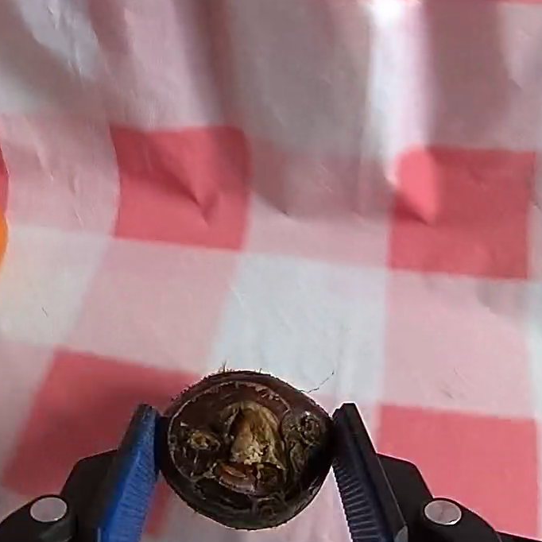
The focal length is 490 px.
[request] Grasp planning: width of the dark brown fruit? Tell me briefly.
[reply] Measured across, the dark brown fruit comes to 3.8cm.
